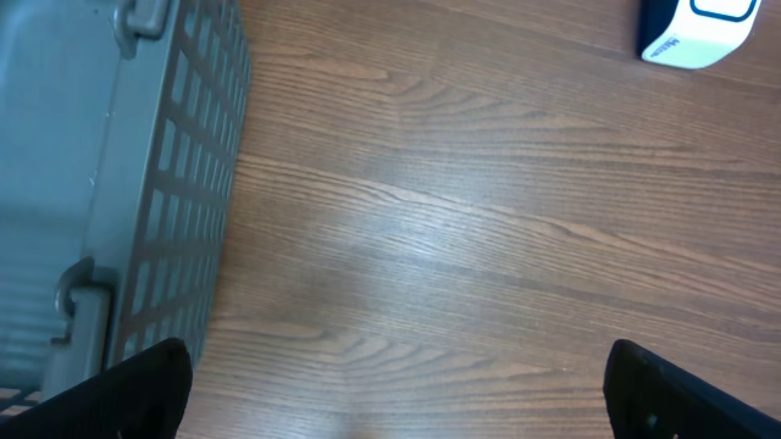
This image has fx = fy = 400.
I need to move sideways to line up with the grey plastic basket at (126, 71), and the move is 10.8 cm to the left.
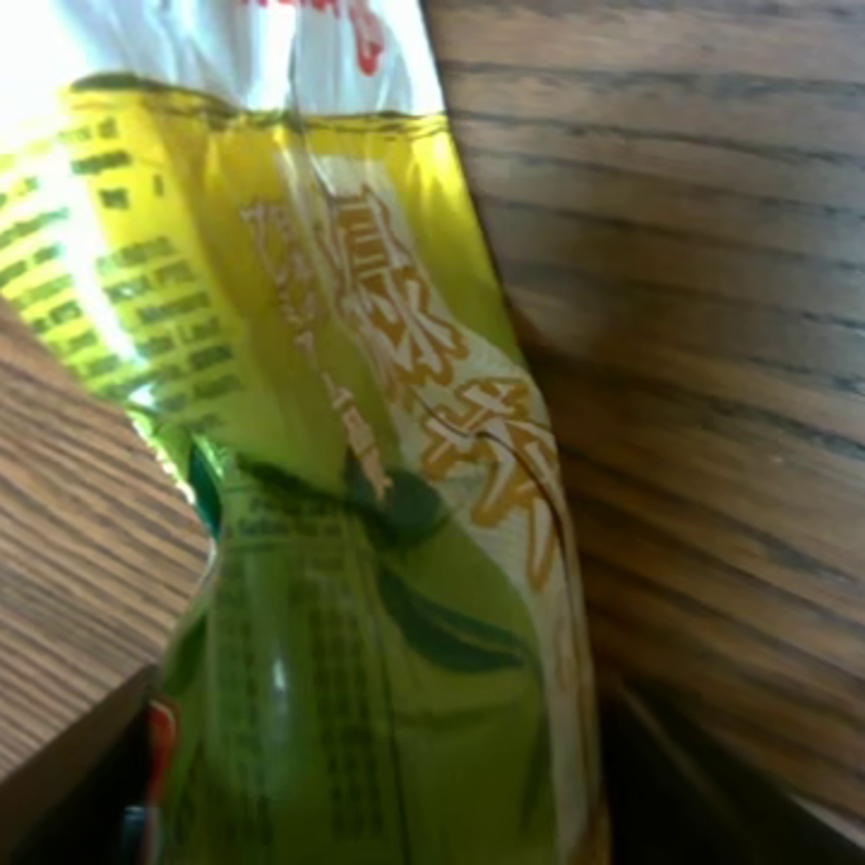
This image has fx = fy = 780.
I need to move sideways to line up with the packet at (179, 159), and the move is 1.9 cm to the left.
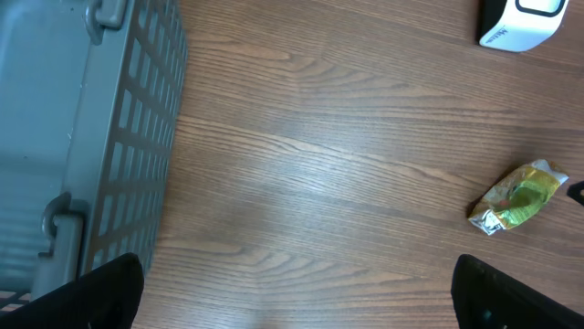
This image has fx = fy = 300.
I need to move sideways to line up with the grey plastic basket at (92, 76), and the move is 11.7 cm to the left.
